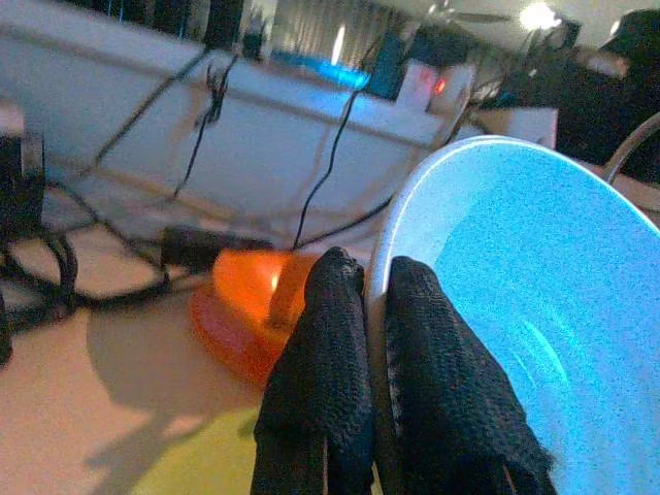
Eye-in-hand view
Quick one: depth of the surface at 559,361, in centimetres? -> Depth: 17 centimetres.
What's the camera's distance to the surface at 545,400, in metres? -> The surface at 545,400 sits about 0.16 metres away.
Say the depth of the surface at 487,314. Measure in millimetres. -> Around 164 millimetres.
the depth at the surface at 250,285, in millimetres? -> I'd estimate 377 millimetres.
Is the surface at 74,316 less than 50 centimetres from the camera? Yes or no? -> yes
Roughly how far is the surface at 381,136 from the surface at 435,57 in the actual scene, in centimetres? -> That's roughly 15 centimetres.
